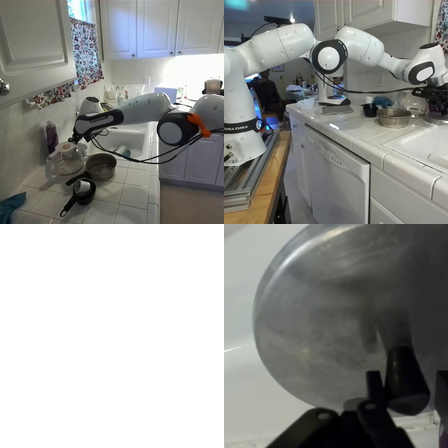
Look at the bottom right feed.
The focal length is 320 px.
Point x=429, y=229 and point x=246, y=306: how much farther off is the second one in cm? 6.5 cm.
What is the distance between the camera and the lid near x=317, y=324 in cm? 15.9 cm.
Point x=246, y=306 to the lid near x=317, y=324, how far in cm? 5.3 cm.
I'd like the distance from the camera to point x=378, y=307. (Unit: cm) 15.1 cm.
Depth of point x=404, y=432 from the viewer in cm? 9.9 cm.
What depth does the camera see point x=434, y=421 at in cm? 27.4 cm.
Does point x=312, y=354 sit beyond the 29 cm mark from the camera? No.
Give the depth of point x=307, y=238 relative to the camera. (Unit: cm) 13.2 cm.
